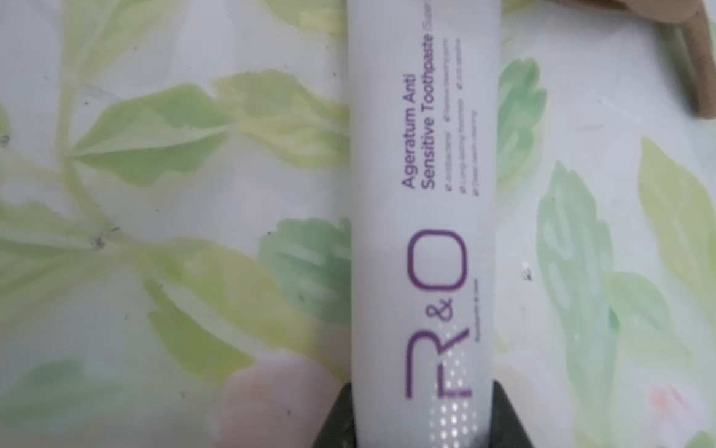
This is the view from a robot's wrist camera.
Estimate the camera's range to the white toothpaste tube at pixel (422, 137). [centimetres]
About 9.3 cm.
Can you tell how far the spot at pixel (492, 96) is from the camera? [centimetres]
About 10.0 cm.
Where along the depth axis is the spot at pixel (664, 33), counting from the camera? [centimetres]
About 10.5 cm.
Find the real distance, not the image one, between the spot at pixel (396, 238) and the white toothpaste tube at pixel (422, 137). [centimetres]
About 2.3 cm.
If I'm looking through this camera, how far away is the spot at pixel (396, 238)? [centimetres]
About 9.0 cm.
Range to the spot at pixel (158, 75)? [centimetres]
About 11.1 cm.
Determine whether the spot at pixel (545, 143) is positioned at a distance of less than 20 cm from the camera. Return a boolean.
True
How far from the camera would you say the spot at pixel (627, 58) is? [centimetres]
About 10.5 cm.
